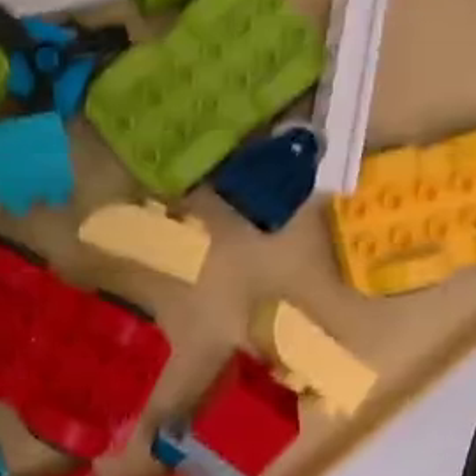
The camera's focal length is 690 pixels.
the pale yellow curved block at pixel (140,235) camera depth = 261 millimetres
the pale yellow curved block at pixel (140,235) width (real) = 24 millimetres
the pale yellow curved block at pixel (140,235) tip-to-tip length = 46 millimetres
